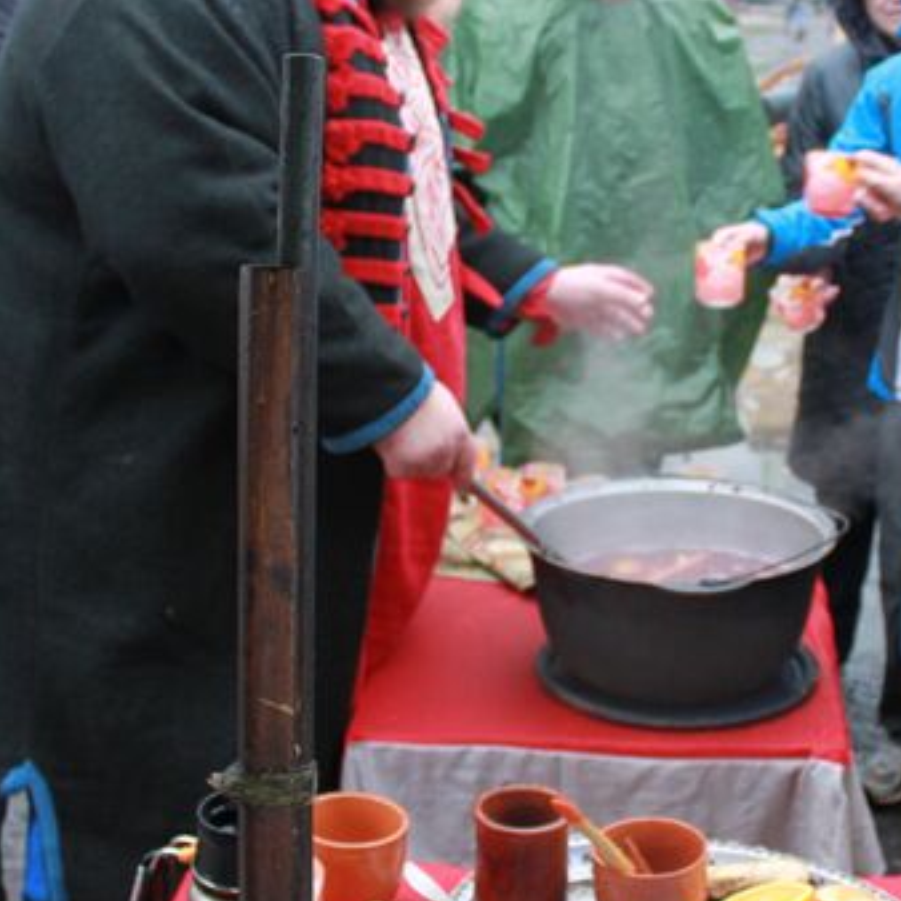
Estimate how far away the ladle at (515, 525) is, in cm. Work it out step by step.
Opposite edges: (469, 480), (558, 563)
Real size ≈ 18.1 cm
Apparent size = √((558 − 469)² + (563 − 480)²) = 122 px
Focal length ≈ 1650 px
Depth = focal length × real size / apparent size = 1650 × 18.1 / 122 = 244.8 cm
